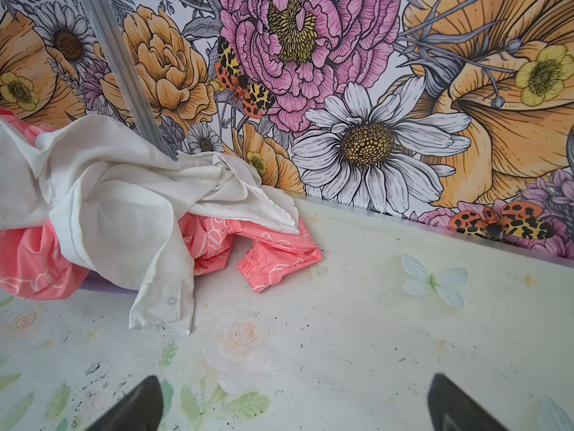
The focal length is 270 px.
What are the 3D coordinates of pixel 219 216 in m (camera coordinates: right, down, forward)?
(-0.110, 0.003, 0.445)

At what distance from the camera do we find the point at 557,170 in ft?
1.30

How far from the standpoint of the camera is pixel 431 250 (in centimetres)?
47.4

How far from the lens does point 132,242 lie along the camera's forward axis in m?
0.39

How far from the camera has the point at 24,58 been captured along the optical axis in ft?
1.91

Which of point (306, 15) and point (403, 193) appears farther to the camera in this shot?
point (403, 193)

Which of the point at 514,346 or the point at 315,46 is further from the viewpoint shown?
the point at 315,46

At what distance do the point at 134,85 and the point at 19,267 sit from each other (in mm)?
569

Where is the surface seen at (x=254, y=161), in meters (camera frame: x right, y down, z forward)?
(-0.082, -0.126, 0.704)

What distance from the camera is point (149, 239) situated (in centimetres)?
39.8

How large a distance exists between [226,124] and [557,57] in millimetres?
598

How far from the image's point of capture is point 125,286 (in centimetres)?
37.4

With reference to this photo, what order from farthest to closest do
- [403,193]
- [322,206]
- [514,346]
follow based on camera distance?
[322,206], [403,193], [514,346]

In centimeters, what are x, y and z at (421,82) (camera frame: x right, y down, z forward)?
(21.2, -19.3, 43.1)

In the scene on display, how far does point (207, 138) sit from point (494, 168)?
2.136 feet

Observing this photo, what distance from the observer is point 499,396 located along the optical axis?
0.970 ft

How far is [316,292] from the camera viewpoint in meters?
0.43

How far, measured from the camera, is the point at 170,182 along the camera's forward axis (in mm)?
431

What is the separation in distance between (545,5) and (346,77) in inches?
10.00

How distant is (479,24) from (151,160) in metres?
0.48

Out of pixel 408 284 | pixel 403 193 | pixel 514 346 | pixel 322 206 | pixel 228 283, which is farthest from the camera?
pixel 322 206

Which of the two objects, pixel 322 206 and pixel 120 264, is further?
pixel 322 206

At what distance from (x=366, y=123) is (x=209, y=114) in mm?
397
